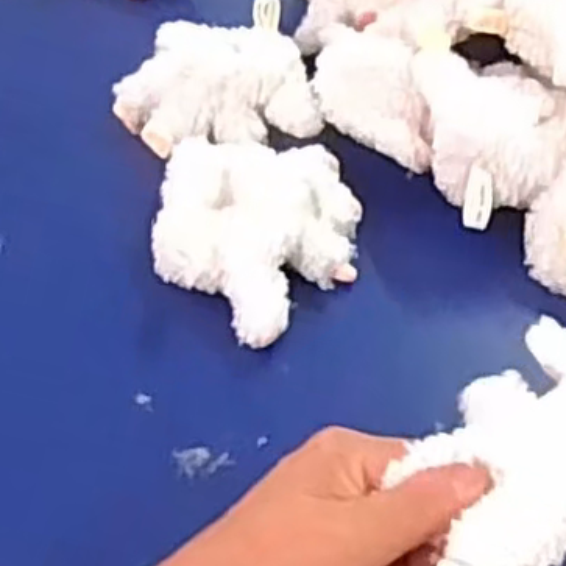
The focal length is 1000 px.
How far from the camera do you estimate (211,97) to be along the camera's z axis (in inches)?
24.05

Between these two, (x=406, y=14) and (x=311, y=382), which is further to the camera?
(x=406, y=14)

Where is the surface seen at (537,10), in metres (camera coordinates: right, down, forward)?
(0.147, -0.158, 0.563)

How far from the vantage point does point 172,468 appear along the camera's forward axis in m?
0.48

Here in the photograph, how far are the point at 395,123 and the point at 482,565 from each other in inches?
11.45

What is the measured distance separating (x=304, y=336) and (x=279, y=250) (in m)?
0.05

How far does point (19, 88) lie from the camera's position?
657 mm

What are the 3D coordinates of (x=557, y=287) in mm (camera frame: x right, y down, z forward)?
(150, 2, 548)

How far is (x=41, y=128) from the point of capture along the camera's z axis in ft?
2.07

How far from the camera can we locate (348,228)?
1.852 feet

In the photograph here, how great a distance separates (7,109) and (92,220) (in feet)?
0.41

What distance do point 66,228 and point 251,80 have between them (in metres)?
0.15

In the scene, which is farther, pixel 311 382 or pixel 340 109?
pixel 340 109

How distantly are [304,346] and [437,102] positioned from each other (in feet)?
0.53

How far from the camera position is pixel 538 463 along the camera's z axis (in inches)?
15.41

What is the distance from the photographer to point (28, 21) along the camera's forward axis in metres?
0.71

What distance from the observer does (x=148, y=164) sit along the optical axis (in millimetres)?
603

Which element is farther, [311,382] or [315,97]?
[315,97]

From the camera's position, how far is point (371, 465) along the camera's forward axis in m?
0.40

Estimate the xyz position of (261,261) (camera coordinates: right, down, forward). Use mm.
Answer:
(-12, -12, 533)

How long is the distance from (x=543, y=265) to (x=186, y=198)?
202 mm
